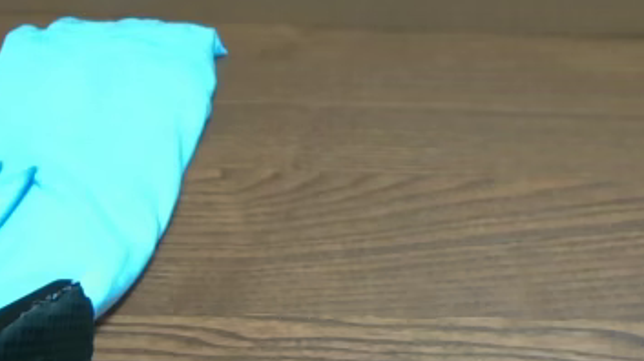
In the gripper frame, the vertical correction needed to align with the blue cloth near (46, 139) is 0.120 meters down.
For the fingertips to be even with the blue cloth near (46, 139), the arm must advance 0.270 meters.
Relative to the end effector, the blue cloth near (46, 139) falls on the left.
